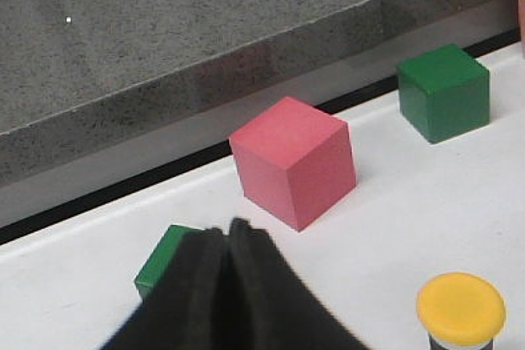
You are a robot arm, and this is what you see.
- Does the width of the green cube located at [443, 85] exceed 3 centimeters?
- yep
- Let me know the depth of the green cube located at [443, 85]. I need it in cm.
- about 47.2 centimeters
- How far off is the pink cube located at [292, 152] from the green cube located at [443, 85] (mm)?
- about 126 millimeters
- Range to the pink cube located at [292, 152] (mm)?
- about 435 millimeters
